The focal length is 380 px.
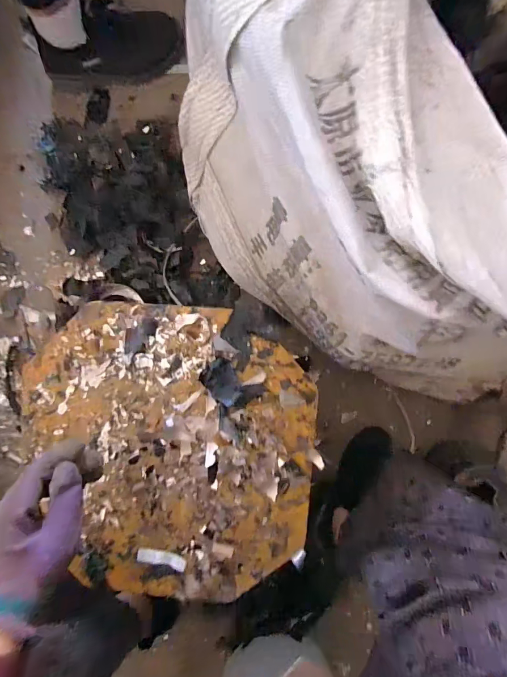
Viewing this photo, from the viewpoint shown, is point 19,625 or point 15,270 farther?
point 15,270

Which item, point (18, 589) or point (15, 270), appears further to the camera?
point (15, 270)

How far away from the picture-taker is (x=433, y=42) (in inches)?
14.49

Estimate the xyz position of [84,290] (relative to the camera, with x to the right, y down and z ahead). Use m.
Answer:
(-0.331, -0.089, 0.746)

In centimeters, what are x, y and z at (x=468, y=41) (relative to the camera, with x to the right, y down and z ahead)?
(23.4, -32.0, 45.4)

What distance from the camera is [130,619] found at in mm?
514

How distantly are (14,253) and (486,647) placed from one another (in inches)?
35.01

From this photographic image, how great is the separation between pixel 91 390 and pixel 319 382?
16.43 inches

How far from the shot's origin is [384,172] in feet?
1.098

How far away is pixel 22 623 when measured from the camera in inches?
10.80

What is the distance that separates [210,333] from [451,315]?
0.252m

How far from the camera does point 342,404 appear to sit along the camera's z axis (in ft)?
2.343

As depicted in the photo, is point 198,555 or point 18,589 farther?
point 198,555

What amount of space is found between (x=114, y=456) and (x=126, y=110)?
24.42 inches

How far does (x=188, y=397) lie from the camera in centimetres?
45.0

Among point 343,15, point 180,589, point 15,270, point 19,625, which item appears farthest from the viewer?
point 15,270

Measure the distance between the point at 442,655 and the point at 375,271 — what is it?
0.345 m

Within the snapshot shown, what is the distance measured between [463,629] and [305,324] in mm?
367

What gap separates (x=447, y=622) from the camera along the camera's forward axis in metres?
0.311

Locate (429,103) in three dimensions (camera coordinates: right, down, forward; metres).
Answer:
(0.155, -0.203, 0.360)

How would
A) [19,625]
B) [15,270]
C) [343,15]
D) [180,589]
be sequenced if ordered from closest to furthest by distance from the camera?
[19,625], [343,15], [180,589], [15,270]

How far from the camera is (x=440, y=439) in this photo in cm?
69.8

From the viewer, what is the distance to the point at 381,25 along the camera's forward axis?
1.059 feet
